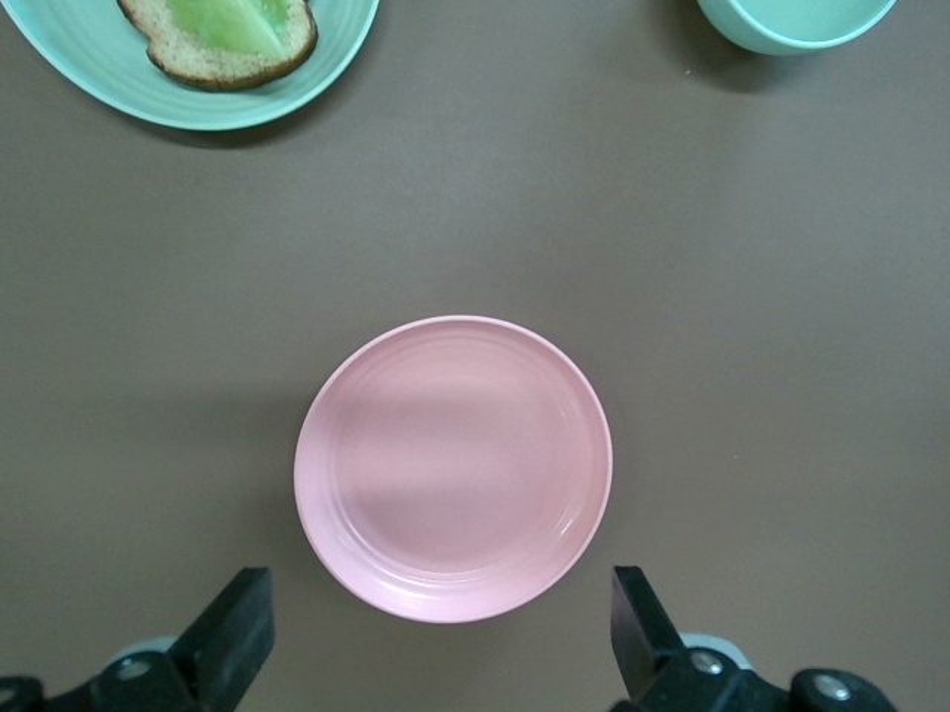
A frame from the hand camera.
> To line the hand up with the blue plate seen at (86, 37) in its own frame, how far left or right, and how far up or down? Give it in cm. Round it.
You'd move 20 centimetres left and 22 centimetres up.
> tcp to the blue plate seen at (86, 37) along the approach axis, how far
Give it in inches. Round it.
Approx. 6 inches.
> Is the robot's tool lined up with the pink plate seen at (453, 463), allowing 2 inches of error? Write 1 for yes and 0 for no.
1
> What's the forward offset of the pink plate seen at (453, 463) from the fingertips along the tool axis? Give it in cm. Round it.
Something like 21 centimetres.
